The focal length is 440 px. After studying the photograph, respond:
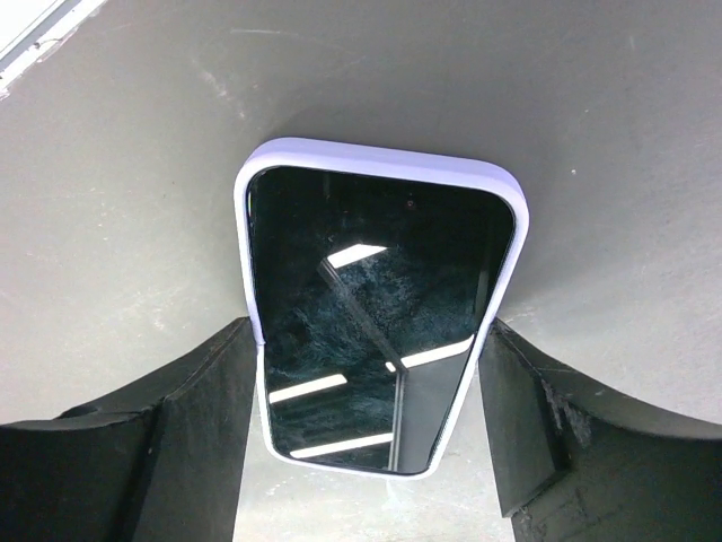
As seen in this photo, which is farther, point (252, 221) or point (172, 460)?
point (252, 221)

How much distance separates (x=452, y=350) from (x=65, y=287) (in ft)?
0.453

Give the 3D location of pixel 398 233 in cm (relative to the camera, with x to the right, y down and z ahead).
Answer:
(0.8, -1.0, 11.7)

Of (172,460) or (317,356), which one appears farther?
(317,356)

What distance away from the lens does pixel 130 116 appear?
0.373 ft

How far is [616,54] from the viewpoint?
9.4 centimetres

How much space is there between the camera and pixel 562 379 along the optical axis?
0.297 feet

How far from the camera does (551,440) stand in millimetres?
85

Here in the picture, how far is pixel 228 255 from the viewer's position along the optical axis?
0.460 feet

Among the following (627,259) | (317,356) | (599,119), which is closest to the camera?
(599,119)

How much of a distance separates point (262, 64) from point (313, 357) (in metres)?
0.090

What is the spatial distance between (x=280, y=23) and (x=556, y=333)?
0.124m

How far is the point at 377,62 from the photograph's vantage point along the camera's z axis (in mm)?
100

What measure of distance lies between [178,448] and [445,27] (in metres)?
0.102

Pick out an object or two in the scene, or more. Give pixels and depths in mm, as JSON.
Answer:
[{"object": "phone", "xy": [378, 317], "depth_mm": 135}]

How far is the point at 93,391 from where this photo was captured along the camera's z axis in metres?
0.200

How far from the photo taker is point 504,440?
0.381 feet

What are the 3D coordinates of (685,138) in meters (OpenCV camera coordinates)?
(0.076, -0.032, 0.104)
